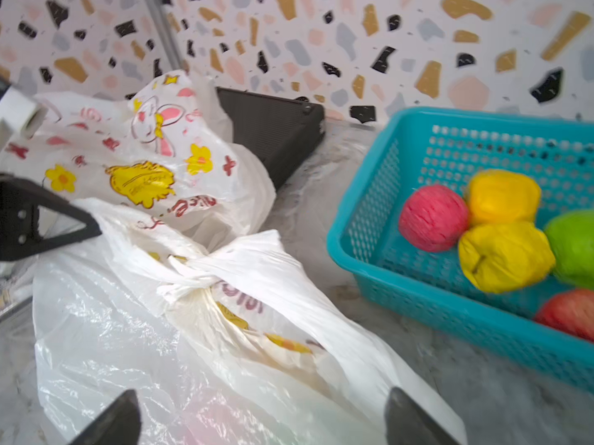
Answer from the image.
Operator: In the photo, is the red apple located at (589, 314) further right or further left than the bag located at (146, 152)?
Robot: right
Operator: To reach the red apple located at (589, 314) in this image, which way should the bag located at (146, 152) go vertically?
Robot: down
